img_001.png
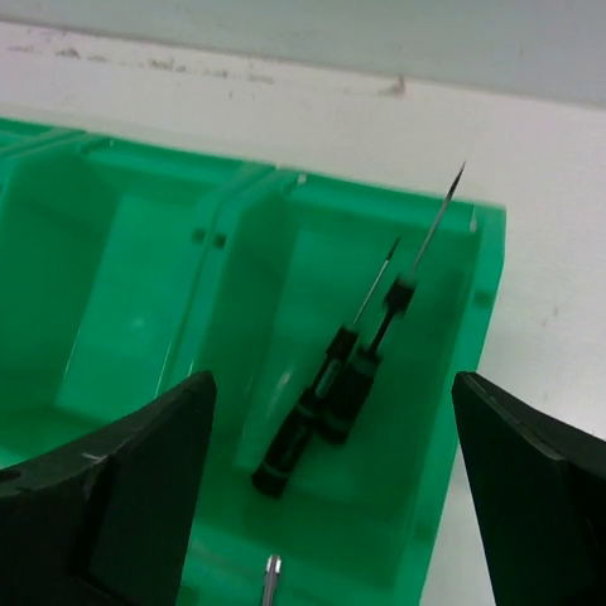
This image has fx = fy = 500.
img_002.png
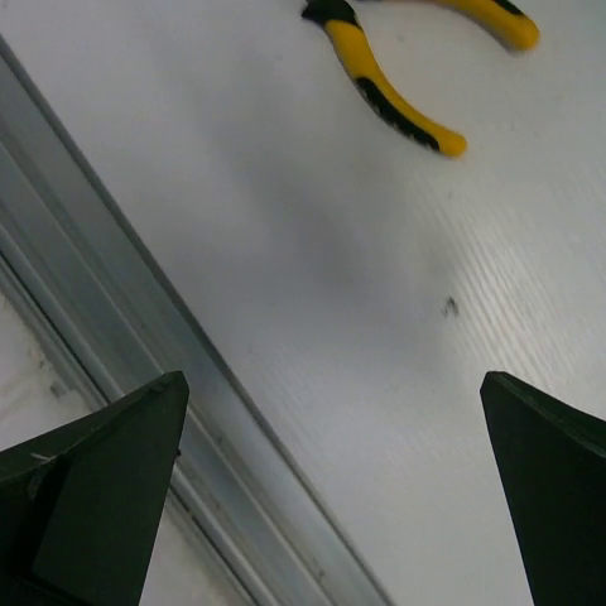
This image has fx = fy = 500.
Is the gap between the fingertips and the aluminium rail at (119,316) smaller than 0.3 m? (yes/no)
Yes.
